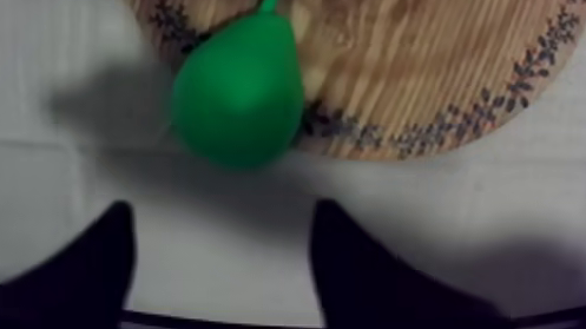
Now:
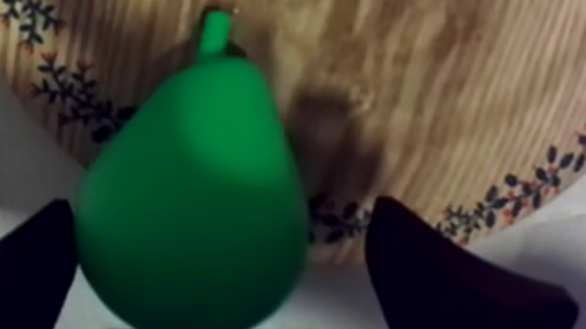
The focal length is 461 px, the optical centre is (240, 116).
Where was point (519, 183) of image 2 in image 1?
[460, 113]
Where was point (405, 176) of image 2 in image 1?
[373, 96]
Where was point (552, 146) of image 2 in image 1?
[485, 89]
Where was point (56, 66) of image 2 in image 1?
[165, 5]
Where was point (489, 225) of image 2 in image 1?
[439, 143]
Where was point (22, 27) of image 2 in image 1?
out of view
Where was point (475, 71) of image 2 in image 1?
[422, 30]
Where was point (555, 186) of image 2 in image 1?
[492, 121]
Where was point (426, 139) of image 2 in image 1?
[388, 72]
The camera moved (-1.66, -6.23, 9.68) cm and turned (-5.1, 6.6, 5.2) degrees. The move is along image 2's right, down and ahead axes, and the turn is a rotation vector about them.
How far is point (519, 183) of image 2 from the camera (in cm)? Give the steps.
Match in image 1: (460, 113)
Lens distortion: too large to triangulate
Depth by eye ~ 16.3 cm
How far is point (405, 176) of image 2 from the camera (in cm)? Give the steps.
Match in image 1: (373, 96)
Lens distortion: too large to triangulate
Depth by eye ~ 16.1 cm
